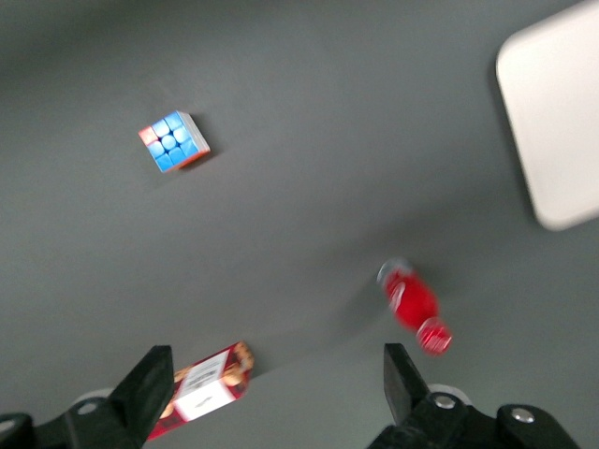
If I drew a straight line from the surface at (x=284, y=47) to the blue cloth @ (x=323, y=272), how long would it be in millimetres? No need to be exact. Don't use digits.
Blue cloth not visible
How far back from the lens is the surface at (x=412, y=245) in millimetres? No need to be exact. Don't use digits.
Five hundred thirty-one millimetres
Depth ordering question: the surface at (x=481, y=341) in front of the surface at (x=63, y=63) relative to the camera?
No
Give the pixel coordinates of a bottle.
(x=415, y=306)
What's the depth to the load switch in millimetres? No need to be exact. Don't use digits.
Not in this picture
